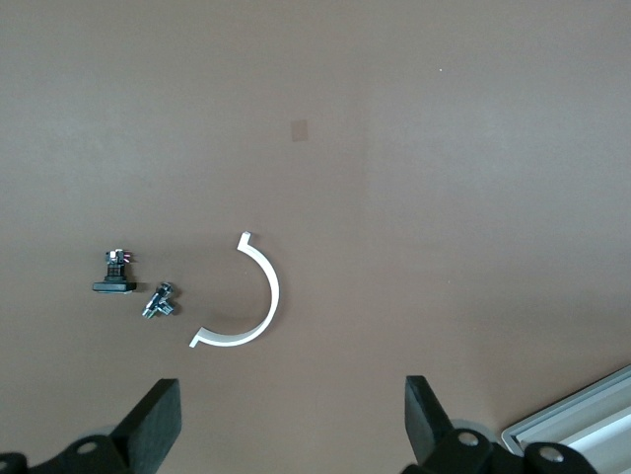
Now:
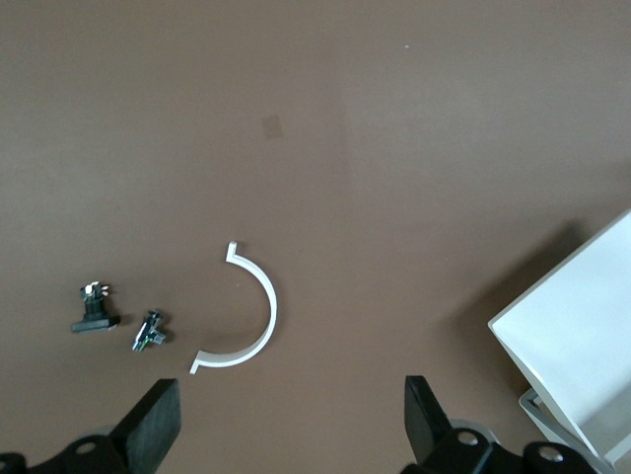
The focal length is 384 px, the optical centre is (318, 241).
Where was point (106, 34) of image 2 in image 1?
[163, 26]
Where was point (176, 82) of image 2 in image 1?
[218, 77]
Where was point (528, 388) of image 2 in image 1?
[514, 423]
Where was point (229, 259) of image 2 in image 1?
[240, 247]
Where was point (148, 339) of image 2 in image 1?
[157, 308]
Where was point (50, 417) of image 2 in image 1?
[64, 362]
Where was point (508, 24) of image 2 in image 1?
[546, 59]
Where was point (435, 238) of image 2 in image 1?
[440, 259]
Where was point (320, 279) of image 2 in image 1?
[323, 280]
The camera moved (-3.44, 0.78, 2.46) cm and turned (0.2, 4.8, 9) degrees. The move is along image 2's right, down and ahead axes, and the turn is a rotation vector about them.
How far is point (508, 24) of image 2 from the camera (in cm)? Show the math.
Match in image 1: (546, 59)
Lens distortion: small
With the camera's turn undone = (546, 59) rotated by (-0.2, -4.8, -9) degrees = (475, 39)
Parallax in x = 475 - 508 = -33 px
Pixels from centre = 475 - 318 = 157 px
Depth = (focal length * move right - pixels from centre * move ahead) / parallax = (384 * (-3.44) - 157 * 2.46) / (-33) = (-1320.96 - 386.22) / (-33) = -1707.18 / (-33) = 51.7 cm
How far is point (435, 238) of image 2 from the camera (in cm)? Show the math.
Match in image 1: (440, 259)
Lens distortion: small
With the camera's turn undone = (440, 259) rotated by (-0.2, -4.8, -9) degrees = (407, 244)
Parallax in x = 407 - 435 = -28 px
Pixels from centre = 407 - 318 = 89 px
Depth = (focal length * move right - pixels from centre * move ahead) / parallax = (384 * (-3.44) - 89 * 2.46) / (-28) = (-1320.96 - 218.94) / (-28) = -1539.9 / (-28) = 55.0 cm
